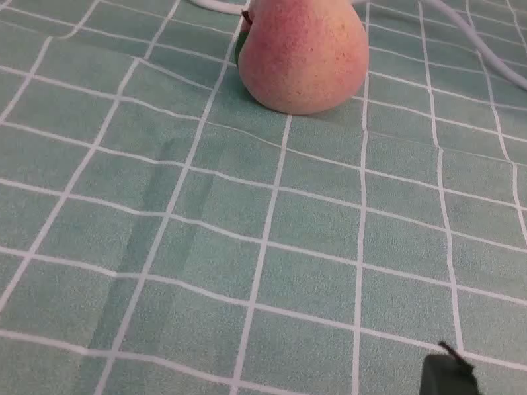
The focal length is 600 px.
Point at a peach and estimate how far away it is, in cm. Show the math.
Location: (303, 57)
Edges: (237, 57), (367, 57)
Span in the image = 367 − 237 = 130 px
Physical span ≈ 7.2 cm
Depth = focal length × physical span / span in the image = 600 × 7.2 / 130 = 33.2 cm
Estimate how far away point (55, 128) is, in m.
0.291
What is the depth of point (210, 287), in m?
0.247
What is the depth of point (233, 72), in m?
0.379
